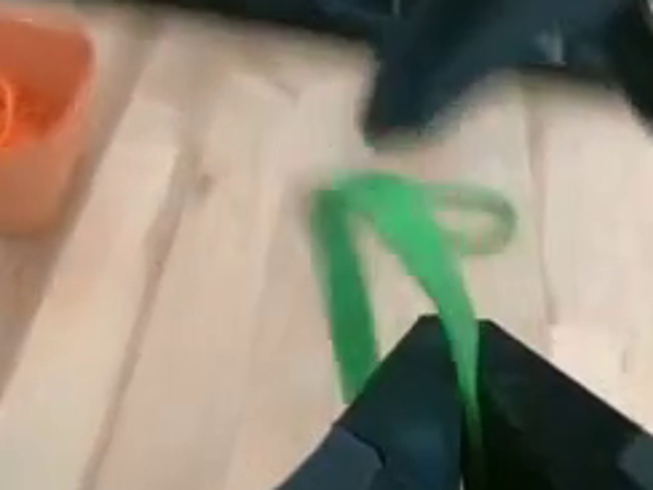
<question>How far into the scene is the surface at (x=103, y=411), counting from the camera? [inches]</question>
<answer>14.1 in</answer>
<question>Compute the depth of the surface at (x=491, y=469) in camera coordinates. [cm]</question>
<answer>8.5 cm</answer>
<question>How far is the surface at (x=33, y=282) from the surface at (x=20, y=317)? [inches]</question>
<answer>0.8 in</answer>
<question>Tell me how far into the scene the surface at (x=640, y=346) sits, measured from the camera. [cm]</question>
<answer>42.1 cm</answer>
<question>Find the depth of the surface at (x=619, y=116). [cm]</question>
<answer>55.7 cm</answer>
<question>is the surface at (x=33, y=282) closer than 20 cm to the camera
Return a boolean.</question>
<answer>false</answer>
